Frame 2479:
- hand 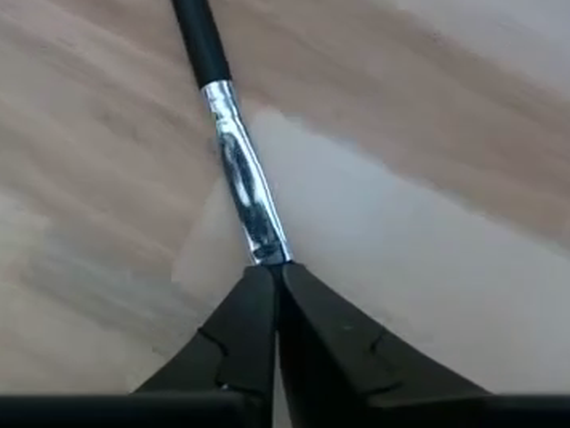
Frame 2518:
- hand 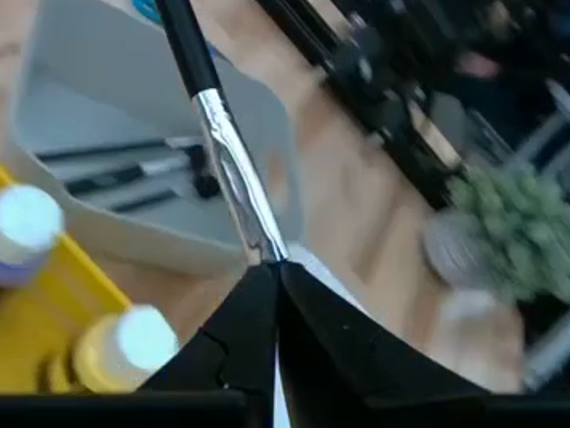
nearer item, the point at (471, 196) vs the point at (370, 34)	The point at (471, 196)
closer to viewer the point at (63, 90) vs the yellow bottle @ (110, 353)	The yellow bottle @ (110, 353)
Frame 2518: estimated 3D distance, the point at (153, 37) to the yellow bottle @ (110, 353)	226 millimeters
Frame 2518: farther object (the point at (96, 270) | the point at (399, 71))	The point at (399, 71)
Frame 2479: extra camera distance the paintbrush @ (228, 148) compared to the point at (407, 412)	64 millimeters
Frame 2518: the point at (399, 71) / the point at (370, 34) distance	83 millimeters
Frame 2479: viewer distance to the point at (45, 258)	108 millimeters
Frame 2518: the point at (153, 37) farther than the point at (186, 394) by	308 millimeters
